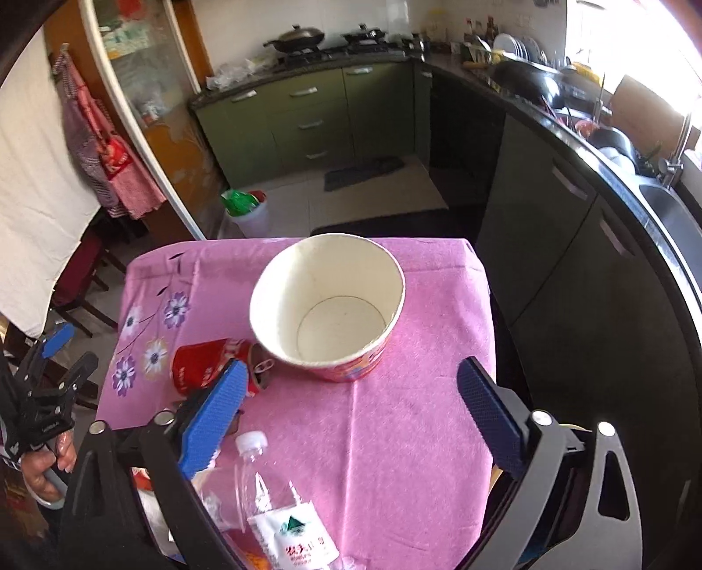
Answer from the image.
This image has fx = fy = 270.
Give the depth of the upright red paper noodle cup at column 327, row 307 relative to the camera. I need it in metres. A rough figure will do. 0.29
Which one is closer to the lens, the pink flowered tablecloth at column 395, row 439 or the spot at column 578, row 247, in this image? pink flowered tablecloth at column 395, row 439
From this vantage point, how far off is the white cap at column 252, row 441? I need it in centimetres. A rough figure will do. 23
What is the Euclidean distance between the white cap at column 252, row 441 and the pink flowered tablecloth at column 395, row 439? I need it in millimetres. 145
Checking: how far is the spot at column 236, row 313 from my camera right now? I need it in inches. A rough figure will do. 14
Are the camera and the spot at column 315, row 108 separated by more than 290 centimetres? no
